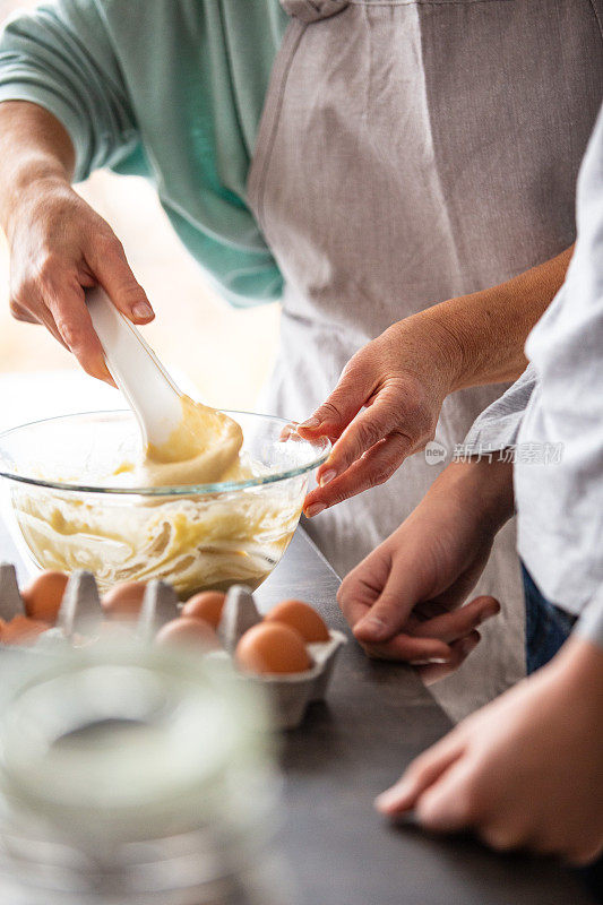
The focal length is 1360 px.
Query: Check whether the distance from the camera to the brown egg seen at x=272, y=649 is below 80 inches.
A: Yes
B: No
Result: A
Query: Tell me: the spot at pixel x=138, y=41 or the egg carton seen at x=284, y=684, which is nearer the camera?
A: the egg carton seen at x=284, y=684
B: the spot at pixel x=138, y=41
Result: A
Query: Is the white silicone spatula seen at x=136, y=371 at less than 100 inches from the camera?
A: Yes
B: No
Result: A
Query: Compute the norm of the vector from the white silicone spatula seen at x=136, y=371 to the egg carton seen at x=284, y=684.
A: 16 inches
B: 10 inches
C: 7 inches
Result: A
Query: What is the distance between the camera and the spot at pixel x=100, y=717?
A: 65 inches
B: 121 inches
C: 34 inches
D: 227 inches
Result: C
